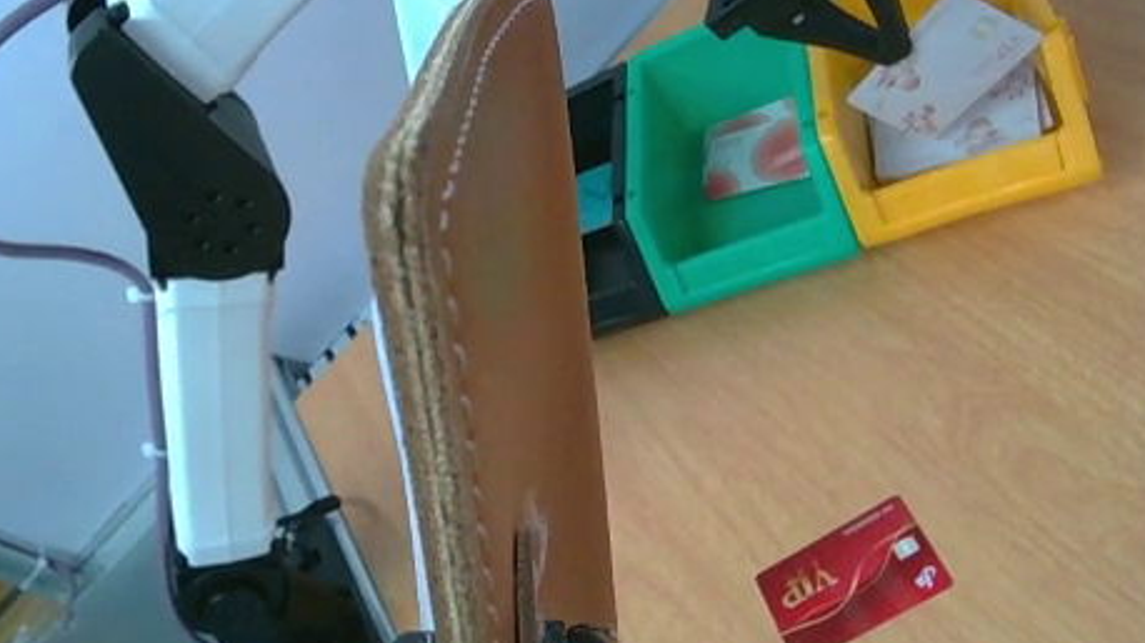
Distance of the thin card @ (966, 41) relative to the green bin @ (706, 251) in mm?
176
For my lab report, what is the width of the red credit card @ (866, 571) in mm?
51
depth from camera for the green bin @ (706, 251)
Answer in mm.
582
